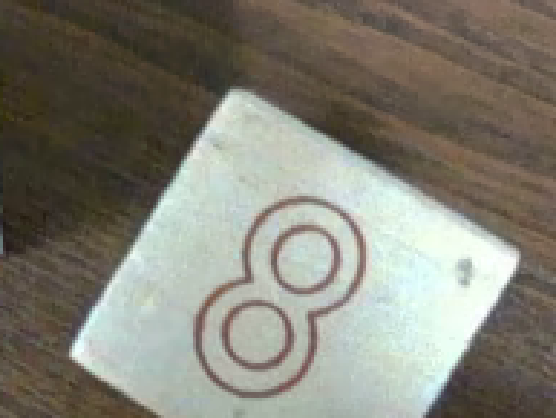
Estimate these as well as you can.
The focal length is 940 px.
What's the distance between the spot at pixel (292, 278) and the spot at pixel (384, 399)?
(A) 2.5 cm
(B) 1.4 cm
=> B
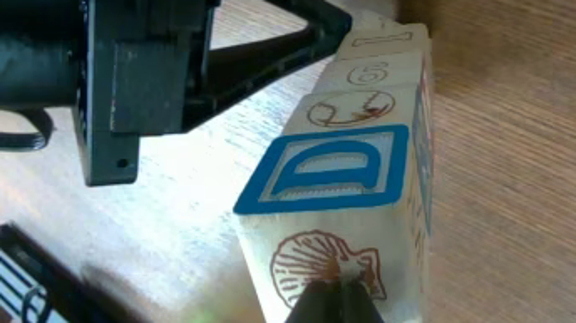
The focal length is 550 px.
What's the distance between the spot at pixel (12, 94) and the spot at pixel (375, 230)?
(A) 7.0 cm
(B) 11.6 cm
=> B
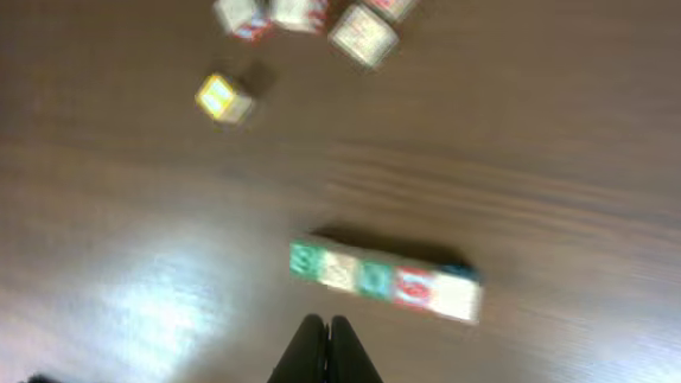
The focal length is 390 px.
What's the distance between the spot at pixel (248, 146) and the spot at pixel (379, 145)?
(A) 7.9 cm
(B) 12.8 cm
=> B
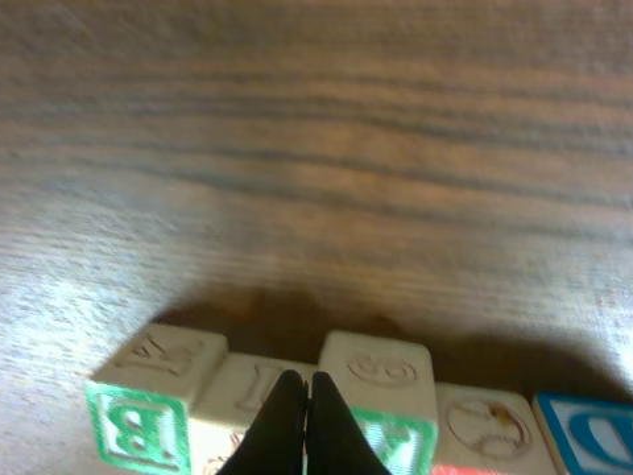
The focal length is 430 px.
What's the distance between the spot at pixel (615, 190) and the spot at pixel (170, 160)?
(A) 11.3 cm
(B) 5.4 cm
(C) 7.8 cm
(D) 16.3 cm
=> A
